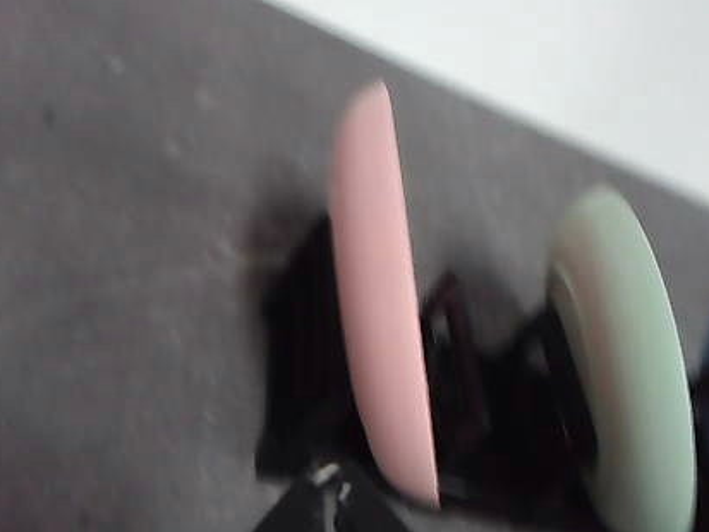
(1) The spot at (521, 301) — depth?
A) 59.6 cm
B) 20.6 cm
C) 35.0 cm
D) 12.1 cm
Solution: A) 59.6 cm
(2) The spot at (512, 126) — depth?
A) 53.9 cm
B) 79.9 cm
C) 118.3 cm
Solution: B) 79.9 cm
(3) The spot at (689, 292) — depth?
A) 74.5 cm
B) 218.2 cm
C) 373.4 cm
D) 127.5 cm
Solution: A) 74.5 cm
(4) The spot at (90, 19) — depth?
A) 55.5 cm
B) 104.4 cm
Solution: A) 55.5 cm
